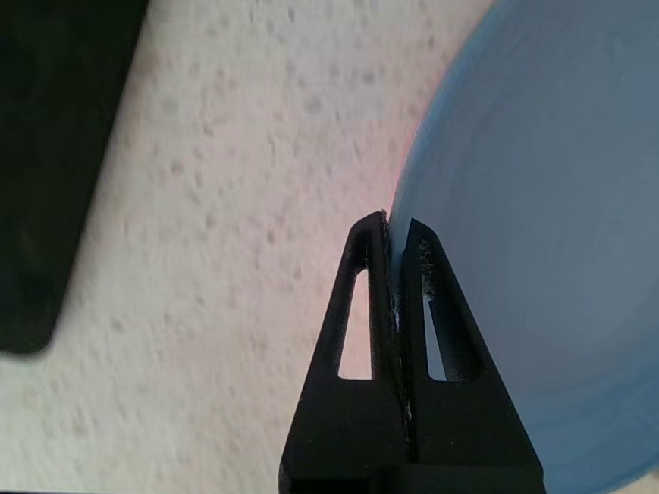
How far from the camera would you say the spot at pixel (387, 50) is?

around 15.8 centimetres

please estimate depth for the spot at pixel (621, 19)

around 14.6 centimetres

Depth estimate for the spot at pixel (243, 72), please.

around 15.0 centimetres

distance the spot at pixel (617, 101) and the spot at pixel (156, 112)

around 14.4 centimetres

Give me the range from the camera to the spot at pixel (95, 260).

around 15.5 centimetres

